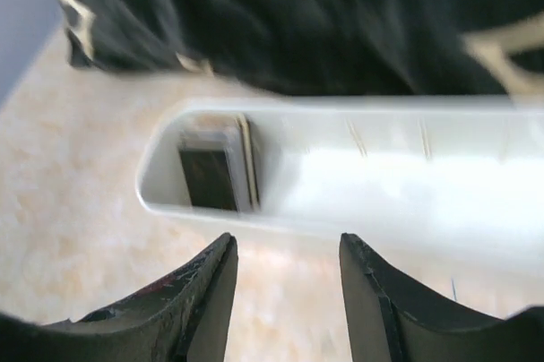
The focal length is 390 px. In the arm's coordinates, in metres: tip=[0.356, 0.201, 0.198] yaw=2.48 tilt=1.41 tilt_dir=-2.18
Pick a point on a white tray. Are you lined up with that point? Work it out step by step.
White tray: at (483, 181)
Where the gripper would land if lowered straight down: (373, 324)
Offset right in the image ≈ 0.098 m
Offset up in the image ≈ 0.098 m
Image right, in the arm's axes = (cos(yaw), sin(yaw)) = (cos(2.48), sin(2.48)) = (-0.789, 0.614)
Image up, in the arm's axes = (-sin(yaw), cos(yaw)) = (-0.614, -0.789)
Move = offset right · image right + offset up · image up = 0.098 · (-0.789, 0.614) + 0.098 · (-0.614, -0.789) = (-0.137, -0.017) m
Goal = tip + move = (0.356, 0.201) + (-0.137, -0.017) = (0.219, 0.184) m
Length of the move = √((-0.137)² + (-0.017)²) = 0.138 m
Lined up (within 0.02 m)? 0.138 ≥ 0.02, so no
